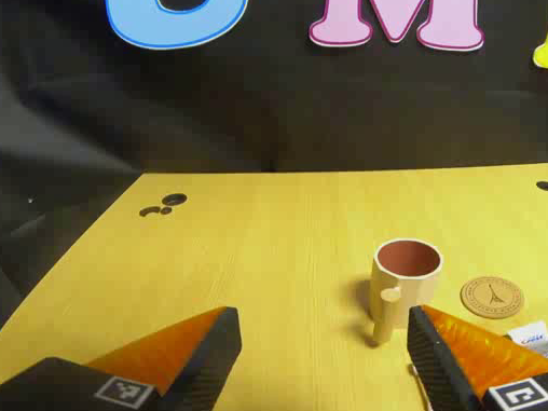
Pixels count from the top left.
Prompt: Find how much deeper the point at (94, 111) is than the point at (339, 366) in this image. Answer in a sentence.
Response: From the camera, the point at (94, 111) is more distant than the point at (339, 366) by 354 millimetres.

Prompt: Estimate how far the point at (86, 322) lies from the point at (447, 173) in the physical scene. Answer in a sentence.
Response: The direct distance between the point at (447, 173) and the point at (86, 322) works out to 750 millimetres.

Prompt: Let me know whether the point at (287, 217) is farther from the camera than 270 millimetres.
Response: yes

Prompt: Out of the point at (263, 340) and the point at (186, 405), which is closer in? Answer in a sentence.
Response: Of the point at (263, 340) and the point at (186, 405), the camera is closer to the point at (186, 405).

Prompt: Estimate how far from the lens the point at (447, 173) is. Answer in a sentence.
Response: The camera depth at the point at (447, 173) is 694 millimetres.

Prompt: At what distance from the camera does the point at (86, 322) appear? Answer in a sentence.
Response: The point at (86, 322) is at a depth of 391 millimetres.

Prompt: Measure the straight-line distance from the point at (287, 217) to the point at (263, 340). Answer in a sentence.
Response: Measured in 3D, the distance from the point at (287, 217) to the point at (263, 340) is 274 millimetres.

